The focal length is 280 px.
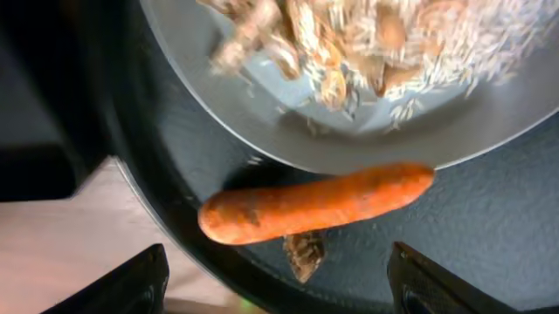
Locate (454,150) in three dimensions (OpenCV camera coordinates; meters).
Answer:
(0.089, -0.004, 0.144)

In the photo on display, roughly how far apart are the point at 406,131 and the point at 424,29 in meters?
0.049

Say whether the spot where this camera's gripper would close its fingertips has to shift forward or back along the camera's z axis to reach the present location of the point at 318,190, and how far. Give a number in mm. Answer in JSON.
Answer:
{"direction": "forward", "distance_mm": 45}

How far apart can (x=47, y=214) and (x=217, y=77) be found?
0.223 m

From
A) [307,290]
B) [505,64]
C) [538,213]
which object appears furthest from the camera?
[307,290]

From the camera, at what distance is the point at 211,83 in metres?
0.154

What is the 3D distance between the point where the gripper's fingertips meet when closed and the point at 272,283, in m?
0.142

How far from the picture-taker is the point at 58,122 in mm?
149

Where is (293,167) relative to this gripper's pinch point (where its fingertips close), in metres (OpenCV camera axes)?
(0.009, -0.027, 0.080)

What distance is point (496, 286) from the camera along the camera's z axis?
189 millimetres

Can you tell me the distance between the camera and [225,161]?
18.4 centimetres

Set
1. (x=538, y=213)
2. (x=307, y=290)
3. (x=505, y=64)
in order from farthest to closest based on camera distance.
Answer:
(x=307, y=290) > (x=538, y=213) > (x=505, y=64)

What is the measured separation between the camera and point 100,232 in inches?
9.80

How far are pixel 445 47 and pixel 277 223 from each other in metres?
0.113

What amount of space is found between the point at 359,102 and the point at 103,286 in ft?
0.423

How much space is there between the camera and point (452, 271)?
191 millimetres

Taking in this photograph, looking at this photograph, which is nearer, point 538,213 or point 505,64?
point 505,64

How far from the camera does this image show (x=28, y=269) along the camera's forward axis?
0.308 metres

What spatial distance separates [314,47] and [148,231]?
19.9 cm

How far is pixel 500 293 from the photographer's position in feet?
0.628

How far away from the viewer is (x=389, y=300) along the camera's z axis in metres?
0.216

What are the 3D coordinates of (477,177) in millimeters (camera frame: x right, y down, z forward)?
(110, 11, 156)

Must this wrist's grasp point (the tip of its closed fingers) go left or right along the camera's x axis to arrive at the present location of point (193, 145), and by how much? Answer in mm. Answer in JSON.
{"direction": "left", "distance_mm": 55}

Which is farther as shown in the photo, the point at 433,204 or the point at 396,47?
the point at 433,204

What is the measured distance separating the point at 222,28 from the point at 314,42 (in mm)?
48

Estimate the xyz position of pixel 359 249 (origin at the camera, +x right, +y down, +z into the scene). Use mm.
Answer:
(56, 65, 199)

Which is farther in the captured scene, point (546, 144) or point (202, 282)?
point (202, 282)
